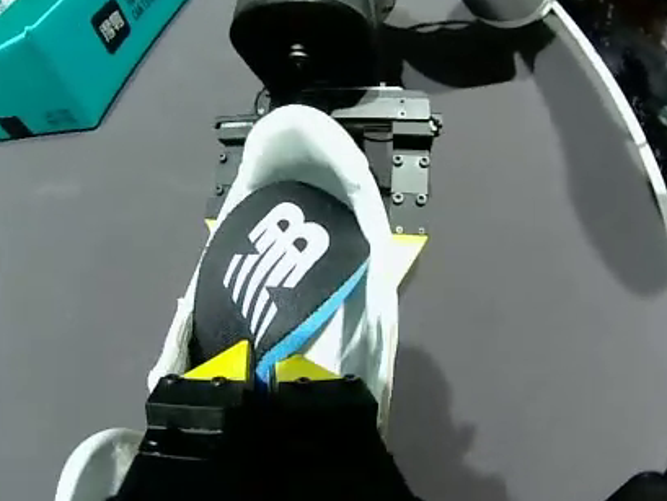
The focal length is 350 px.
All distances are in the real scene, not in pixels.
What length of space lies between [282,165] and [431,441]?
0.18 meters

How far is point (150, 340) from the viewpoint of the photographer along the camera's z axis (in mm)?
206

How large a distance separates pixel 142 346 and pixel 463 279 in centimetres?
22.0

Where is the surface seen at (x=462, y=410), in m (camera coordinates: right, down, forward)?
(0.082, 0.098, 0.186)

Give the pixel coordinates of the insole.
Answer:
(281, 260)

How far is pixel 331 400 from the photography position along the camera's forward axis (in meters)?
0.09

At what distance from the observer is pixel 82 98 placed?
0.850 ft

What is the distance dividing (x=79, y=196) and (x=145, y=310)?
0.15 metres

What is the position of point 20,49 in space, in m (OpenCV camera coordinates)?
(-0.280, -0.181, 0.175)

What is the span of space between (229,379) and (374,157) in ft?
0.43

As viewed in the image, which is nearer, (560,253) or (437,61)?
(560,253)

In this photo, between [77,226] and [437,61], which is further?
[437,61]

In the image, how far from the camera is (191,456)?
0.223ft

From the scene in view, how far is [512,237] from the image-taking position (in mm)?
230

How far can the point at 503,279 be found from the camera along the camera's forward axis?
218mm

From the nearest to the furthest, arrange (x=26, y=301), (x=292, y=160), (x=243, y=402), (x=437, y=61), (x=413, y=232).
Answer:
(x=243, y=402) < (x=292, y=160) < (x=413, y=232) < (x=26, y=301) < (x=437, y=61)

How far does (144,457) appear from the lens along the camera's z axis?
6.3 cm

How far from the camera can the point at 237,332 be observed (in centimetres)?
13.1
